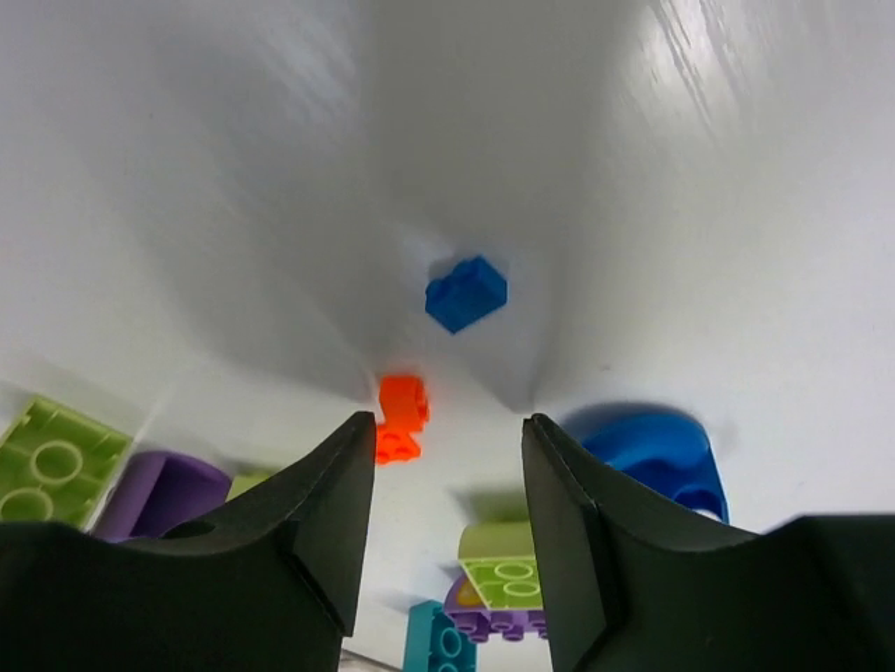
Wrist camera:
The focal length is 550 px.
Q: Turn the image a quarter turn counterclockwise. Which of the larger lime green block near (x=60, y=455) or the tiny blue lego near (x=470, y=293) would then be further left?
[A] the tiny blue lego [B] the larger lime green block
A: [A] the tiny blue lego
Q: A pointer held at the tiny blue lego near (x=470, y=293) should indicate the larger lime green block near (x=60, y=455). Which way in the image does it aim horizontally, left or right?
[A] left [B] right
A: [A] left
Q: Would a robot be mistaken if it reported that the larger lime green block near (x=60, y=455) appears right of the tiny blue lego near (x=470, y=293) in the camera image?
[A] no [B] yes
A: [B] yes
